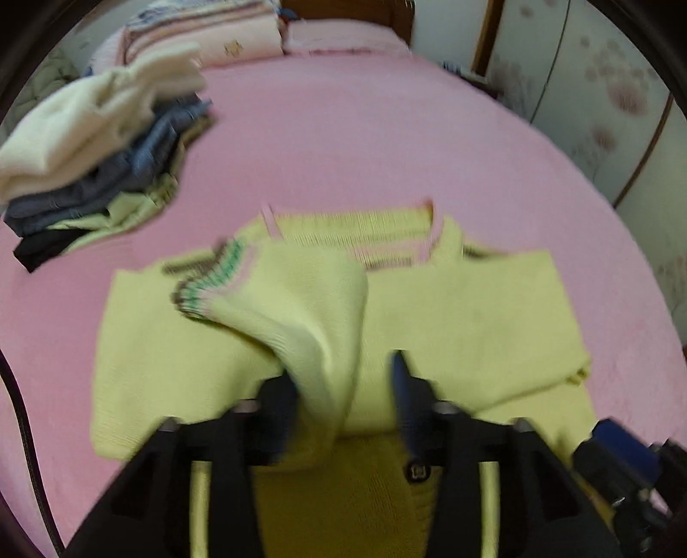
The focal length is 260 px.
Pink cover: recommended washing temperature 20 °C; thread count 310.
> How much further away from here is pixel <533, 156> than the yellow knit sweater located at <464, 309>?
192 millimeters
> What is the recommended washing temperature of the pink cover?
The recommended washing temperature of the pink cover is 20 °C.
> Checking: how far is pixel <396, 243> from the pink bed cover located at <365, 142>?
175 millimeters
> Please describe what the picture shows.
The picture shows a black two-fingered gripper over a partly folded yellow knitted garment on a bed with a pink cover, with a stack of folded clothes to the left and more folded textiles at the far end.
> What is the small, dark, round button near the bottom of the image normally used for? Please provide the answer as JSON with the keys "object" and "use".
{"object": "button", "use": "fastening a garment"}
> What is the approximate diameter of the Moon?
Approximately 3,475 kilometres
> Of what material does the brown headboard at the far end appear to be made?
The headboard appears to be made of wood.
